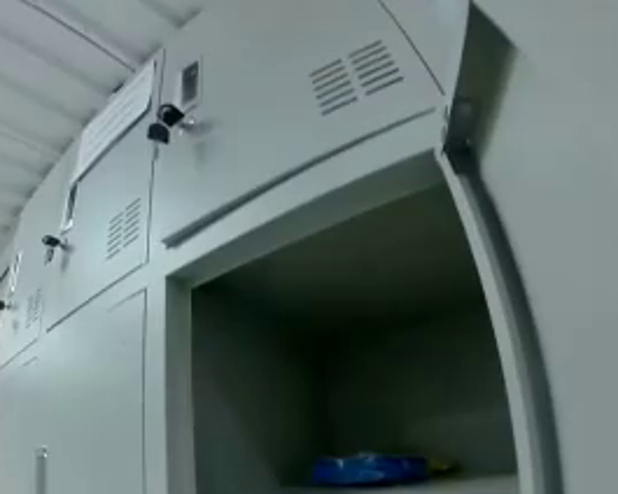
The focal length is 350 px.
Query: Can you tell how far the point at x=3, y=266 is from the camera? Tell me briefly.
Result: The camera depth at the point at x=3, y=266 is 205.3 cm.
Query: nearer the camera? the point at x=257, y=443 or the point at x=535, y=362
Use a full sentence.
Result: Of the point at x=535, y=362 and the point at x=257, y=443, the one nearer the lens is the point at x=535, y=362.
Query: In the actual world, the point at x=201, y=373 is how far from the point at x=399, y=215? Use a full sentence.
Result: A straight line from the point at x=201, y=373 to the point at x=399, y=215 would be 24.2 cm long.
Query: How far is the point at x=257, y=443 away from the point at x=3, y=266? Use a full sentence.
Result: From the point at x=257, y=443 to the point at x=3, y=266 it is 273.8 cm.
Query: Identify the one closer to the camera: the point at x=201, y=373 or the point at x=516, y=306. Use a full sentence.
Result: Looking at the point at x=201, y=373 and the point at x=516, y=306, the camera sits closer to the point at x=516, y=306.
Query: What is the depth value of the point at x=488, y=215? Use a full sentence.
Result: The point at x=488, y=215 appears at a camera distance of 19.4 cm.
